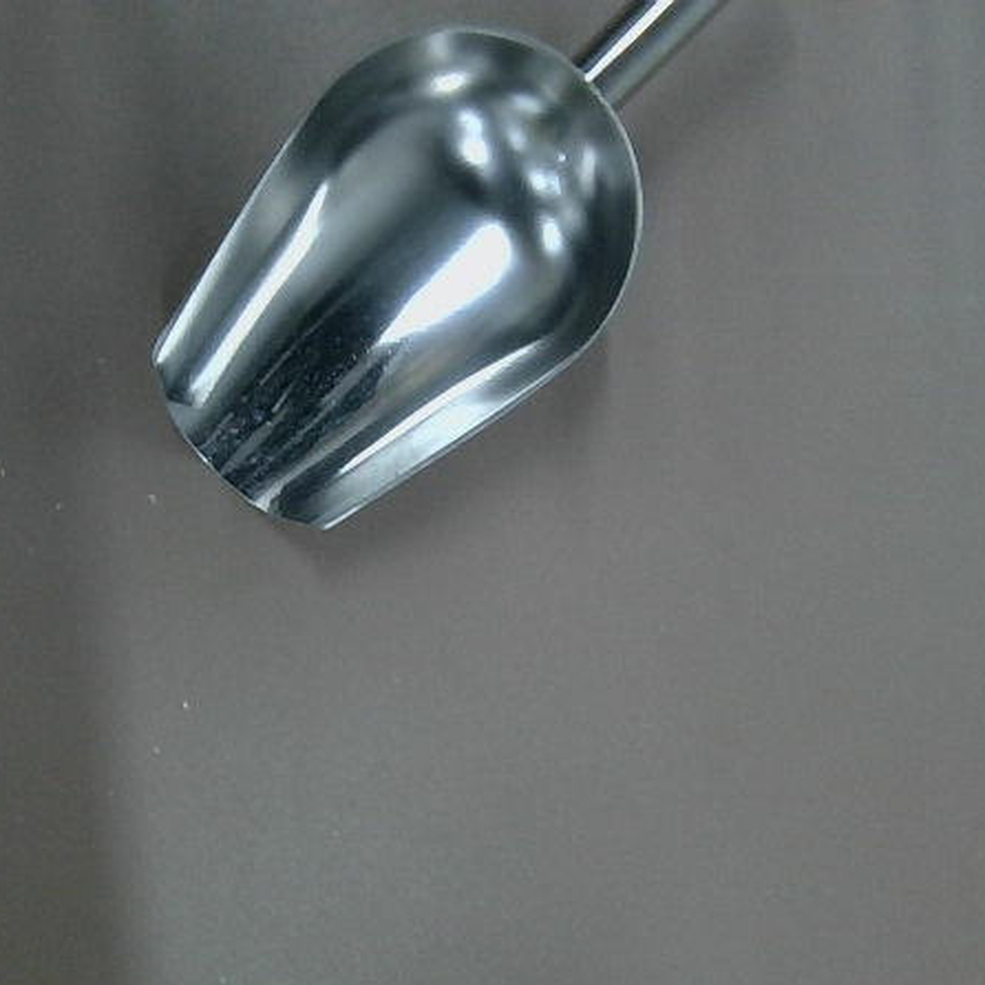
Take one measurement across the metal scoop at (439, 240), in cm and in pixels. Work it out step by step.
Real size ≈ 15.3 cm
Edge pixels: (260, 509), (562, 57)
Size in pixels = √((562 − 260)² + (509 − 57)²) = 544 px
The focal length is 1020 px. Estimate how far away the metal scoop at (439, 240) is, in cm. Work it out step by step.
Depth = focal length × real size / size in pixels = 1020 × 15.3 / 544 = 28.7 cm
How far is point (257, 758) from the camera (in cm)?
31.3
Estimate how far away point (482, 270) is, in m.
0.284
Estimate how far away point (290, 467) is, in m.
0.297
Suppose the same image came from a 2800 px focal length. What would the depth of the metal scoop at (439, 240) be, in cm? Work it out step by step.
Depth = focal length × real size / size in pixels = 2800 × 15.3 / 544 = 78.8 cm
